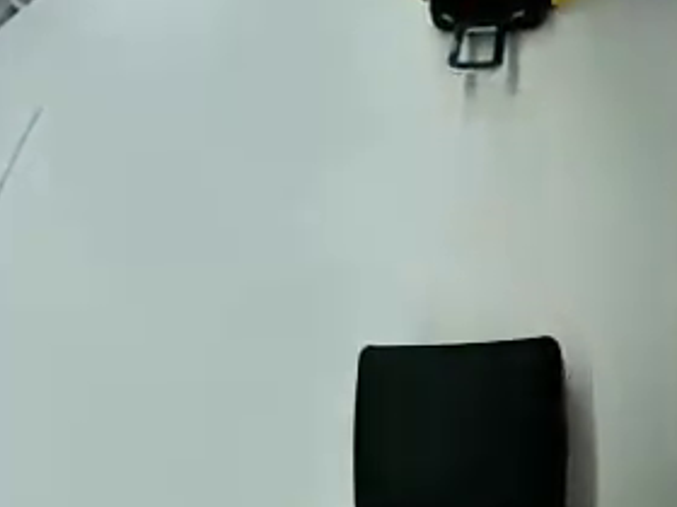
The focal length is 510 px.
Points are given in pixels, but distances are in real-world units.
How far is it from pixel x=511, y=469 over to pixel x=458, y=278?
7.3 centimetres
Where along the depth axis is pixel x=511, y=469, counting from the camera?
9.5 centimetres
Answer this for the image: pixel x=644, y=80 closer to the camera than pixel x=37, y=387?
yes
